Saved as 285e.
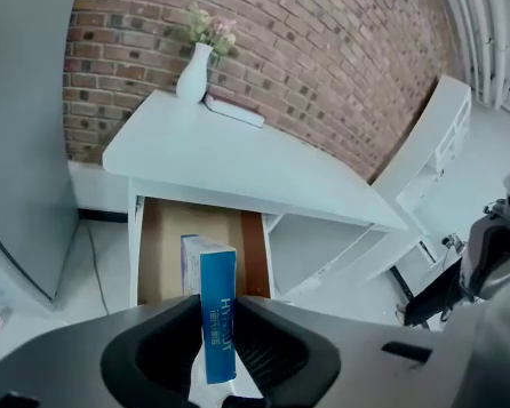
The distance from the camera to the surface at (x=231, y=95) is 730 mm.
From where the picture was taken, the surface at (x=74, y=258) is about 564 mm away.
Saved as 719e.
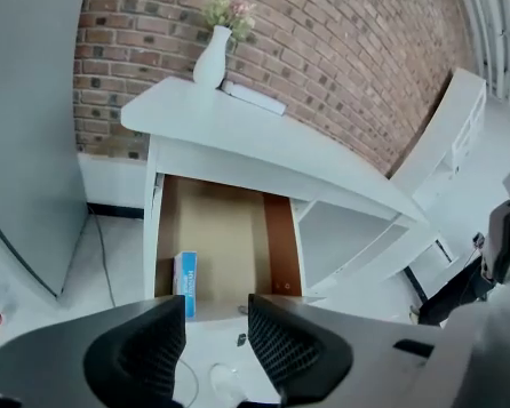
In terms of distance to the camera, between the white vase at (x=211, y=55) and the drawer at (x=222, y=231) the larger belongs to the white vase.
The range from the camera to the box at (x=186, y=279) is 205 mm.
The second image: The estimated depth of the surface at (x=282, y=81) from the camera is 738 mm.
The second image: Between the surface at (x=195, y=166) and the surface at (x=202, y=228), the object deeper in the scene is the surface at (x=202, y=228).
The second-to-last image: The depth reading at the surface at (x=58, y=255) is 459 mm.
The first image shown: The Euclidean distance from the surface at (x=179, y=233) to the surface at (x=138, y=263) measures 162 mm.
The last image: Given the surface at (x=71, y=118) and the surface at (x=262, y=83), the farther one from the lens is the surface at (x=262, y=83).
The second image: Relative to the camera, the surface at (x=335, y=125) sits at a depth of 1005 mm.
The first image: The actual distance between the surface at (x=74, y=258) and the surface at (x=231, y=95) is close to 1152 mm.
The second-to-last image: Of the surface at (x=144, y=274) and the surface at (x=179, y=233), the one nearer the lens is the surface at (x=144, y=274).
